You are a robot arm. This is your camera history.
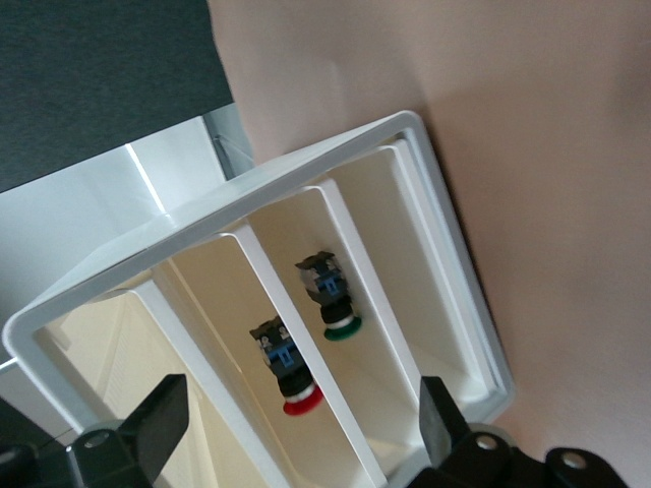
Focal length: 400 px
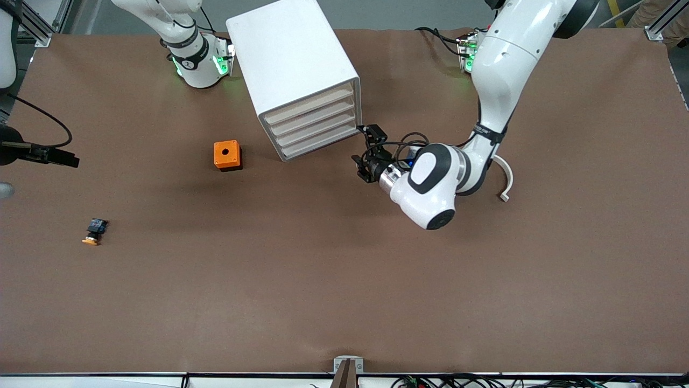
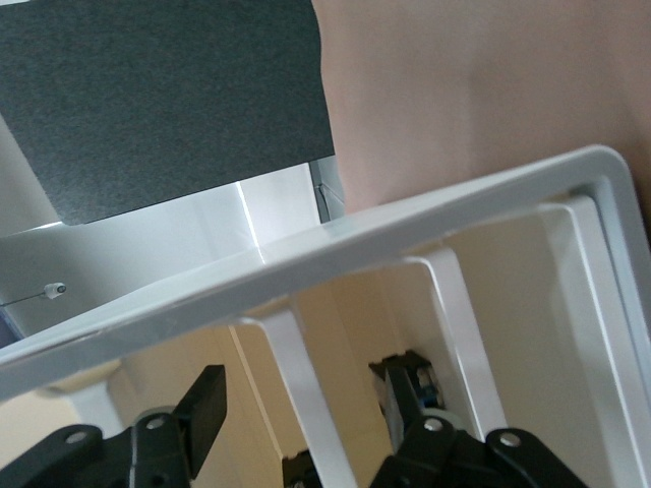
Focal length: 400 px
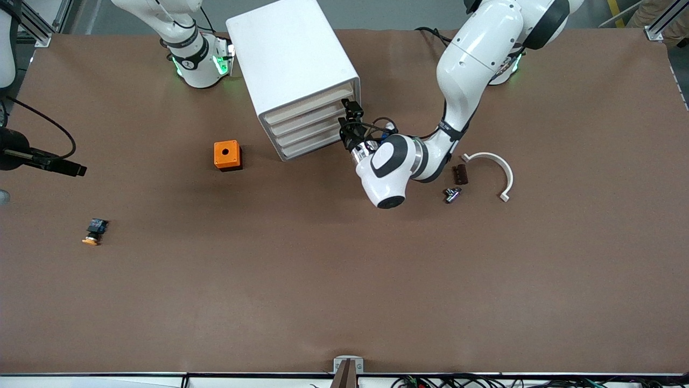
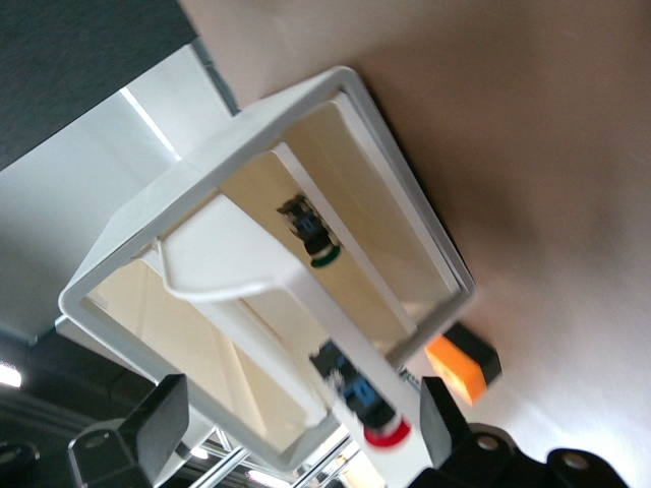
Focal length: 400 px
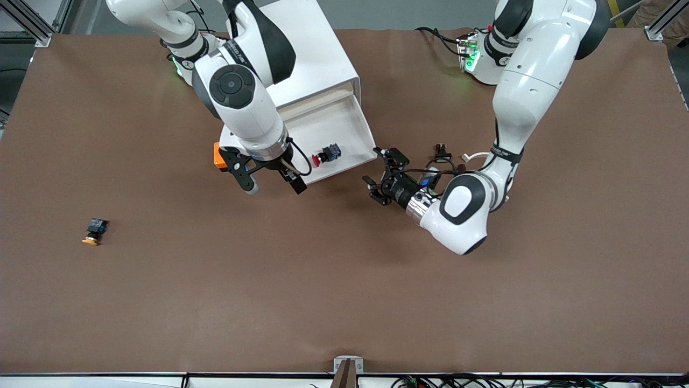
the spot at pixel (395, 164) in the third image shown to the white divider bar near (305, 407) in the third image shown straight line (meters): 0.305
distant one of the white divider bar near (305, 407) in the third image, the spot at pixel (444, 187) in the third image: spot at pixel (444, 187) in the third image
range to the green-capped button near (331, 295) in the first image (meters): 0.349
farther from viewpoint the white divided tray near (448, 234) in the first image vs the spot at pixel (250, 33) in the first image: spot at pixel (250, 33) in the first image
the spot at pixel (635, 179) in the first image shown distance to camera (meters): 0.192
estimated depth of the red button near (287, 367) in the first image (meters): 0.321
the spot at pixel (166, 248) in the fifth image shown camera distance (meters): 0.288
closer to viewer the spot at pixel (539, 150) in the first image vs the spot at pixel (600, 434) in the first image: spot at pixel (539, 150) in the first image
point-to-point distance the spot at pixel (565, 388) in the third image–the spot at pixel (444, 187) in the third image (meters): 0.170
